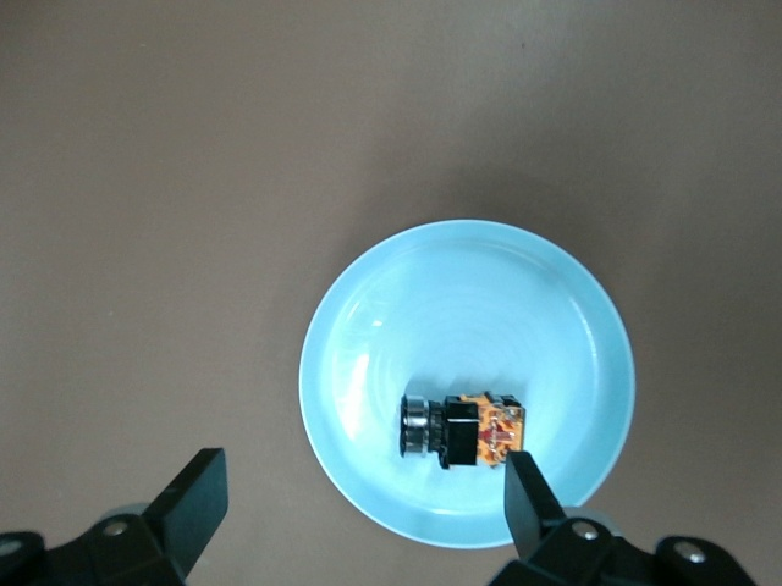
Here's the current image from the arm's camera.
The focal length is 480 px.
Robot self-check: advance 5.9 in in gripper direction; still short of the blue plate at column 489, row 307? No.
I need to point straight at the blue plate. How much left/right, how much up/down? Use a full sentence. In its own frame, the gripper should go toward the blue plate by 2.5 in right and 1.9 in up.
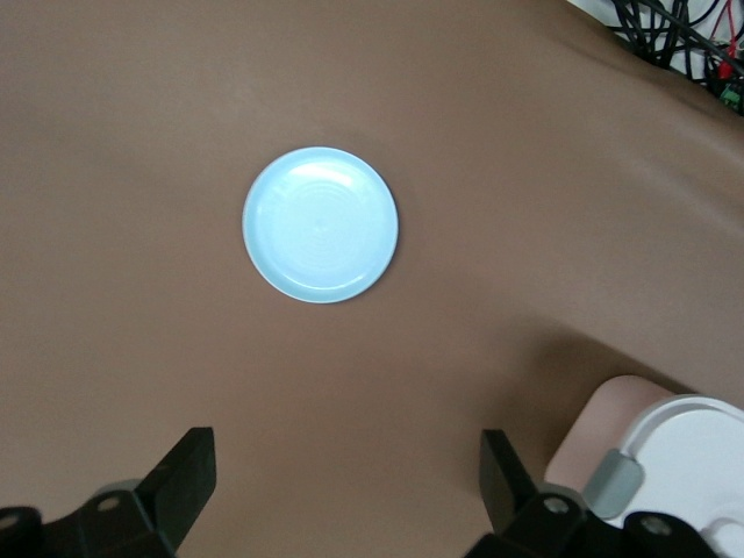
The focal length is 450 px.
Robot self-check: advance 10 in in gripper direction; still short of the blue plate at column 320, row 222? Yes.
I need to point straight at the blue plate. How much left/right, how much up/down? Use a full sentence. In its own frame, the gripper should go toward the blue plate by 2.3 in left and 4.0 in up.
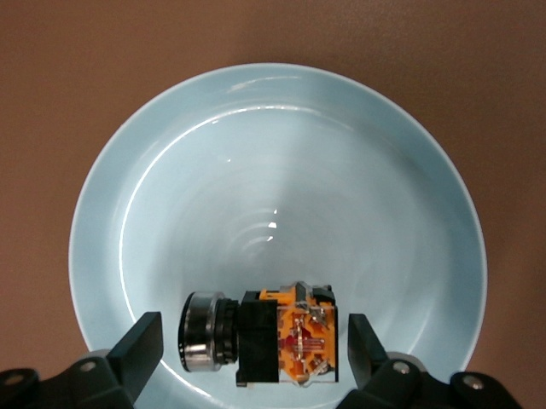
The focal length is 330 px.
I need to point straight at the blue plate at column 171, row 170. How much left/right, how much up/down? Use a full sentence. In its own frame, the gripper should go toward the blue plate at column 171, row 170 by 1.6 in left and 3.2 in up.
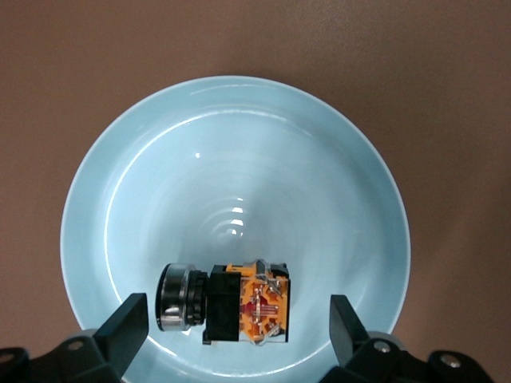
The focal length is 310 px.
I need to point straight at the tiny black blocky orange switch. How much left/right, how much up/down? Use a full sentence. In its own frame, the gripper should go toward the tiny black blocky orange switch by 0.2 in left and 0.4 in up.
